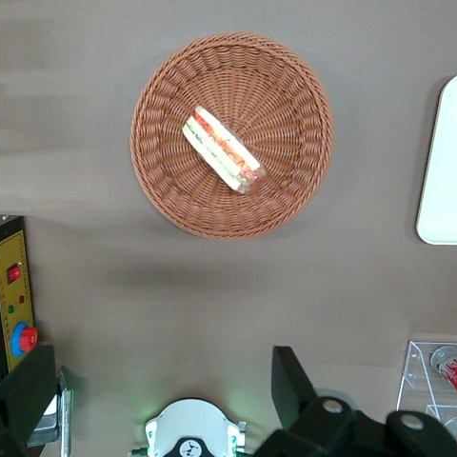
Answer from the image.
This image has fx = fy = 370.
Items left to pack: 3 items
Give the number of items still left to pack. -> 3 items
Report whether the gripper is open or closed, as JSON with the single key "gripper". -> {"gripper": "open"}
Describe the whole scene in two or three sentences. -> A round woven basket holding a wrapped sandwich sits on a plain grey surface. A white board is partly visible at the right edge, with a clear container holding a can below it. At the left is a yellow and black control panel with a red and blue knob, and black gripper parts and a white rounded device show along the bottom.
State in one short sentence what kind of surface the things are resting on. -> They are on a smooth, plain grey surface.
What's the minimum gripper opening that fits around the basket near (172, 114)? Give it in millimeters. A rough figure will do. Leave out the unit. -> 293
